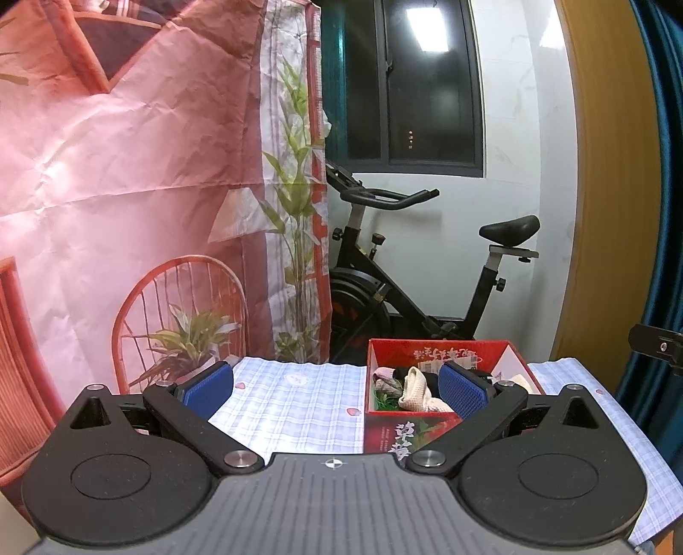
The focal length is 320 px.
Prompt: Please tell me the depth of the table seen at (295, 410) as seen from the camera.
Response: 24 in

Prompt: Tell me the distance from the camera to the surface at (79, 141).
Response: 13 in

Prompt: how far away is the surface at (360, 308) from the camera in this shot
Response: 53 in

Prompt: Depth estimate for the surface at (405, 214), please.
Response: 57 in

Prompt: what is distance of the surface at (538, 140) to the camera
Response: 43 in

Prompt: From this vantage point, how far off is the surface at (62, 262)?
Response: 14 in

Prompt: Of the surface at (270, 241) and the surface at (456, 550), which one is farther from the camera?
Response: the surface at (270, 241)

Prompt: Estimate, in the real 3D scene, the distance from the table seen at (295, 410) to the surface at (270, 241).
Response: 19 in

